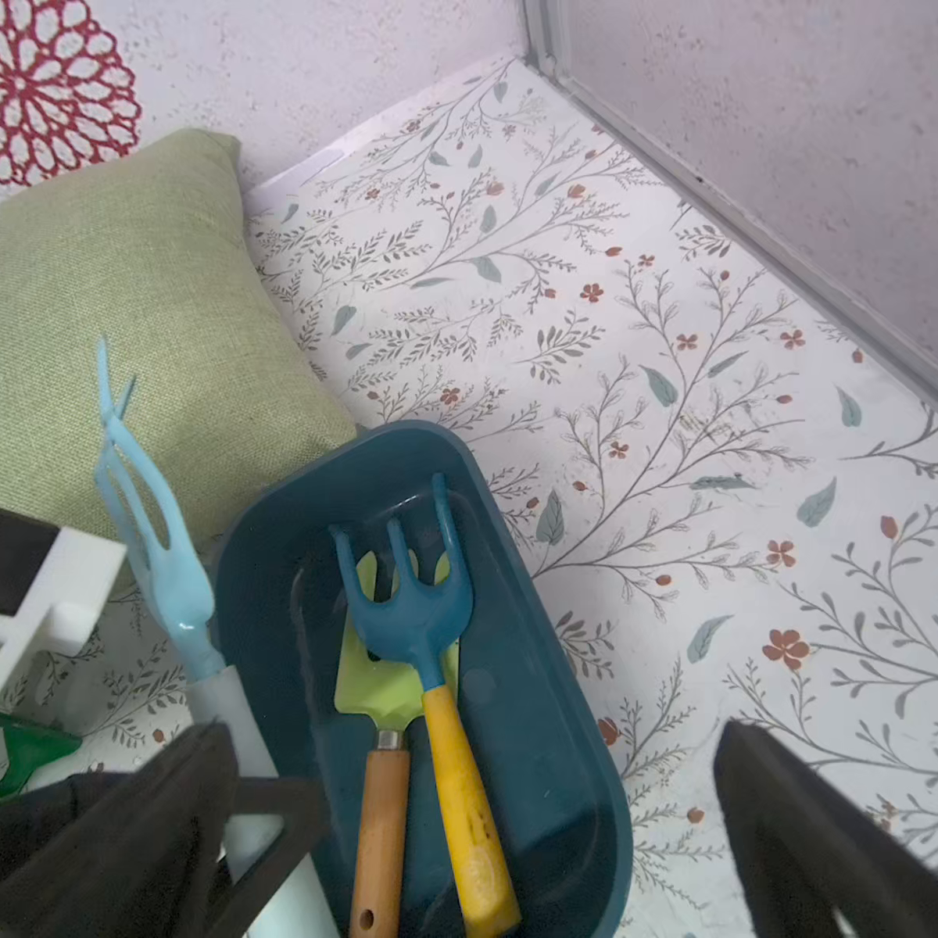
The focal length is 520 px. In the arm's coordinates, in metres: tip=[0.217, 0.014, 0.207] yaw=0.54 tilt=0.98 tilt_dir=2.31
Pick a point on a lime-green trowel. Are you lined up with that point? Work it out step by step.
Lime-green trowel: pixel (378, 689)
Spot straight below the gripper: (587, 760)
Offset right in the picture ≈ -0.113 m
Offset up in the picture ≈ 0.032 m
Picture right, in the arm's axes = (cos(yaw), sin(yaw)) = (cos(0.54), sin(0.54)) = (0.858, 0.514)
Picture up, in the arm's axes = (-sin(yaw), cos(yaw)) = (-0.514, 0.858)
Move = offset right × picture right + offset up × picture up = -0.113 × (0.858, 0.514) + 0.032 × (-0.514, 0.858) = (-0.113, -0.031) m
New position = tip + move = (0.217, 0.014) + (-0.113, -0.031) = (0.104, -0.017) m
Length of the move = √((-0.113)² + (-0.031)²) = 0.117 m
Lined up (within 0.02 m)? 0.117 ≥ 0.02, so no
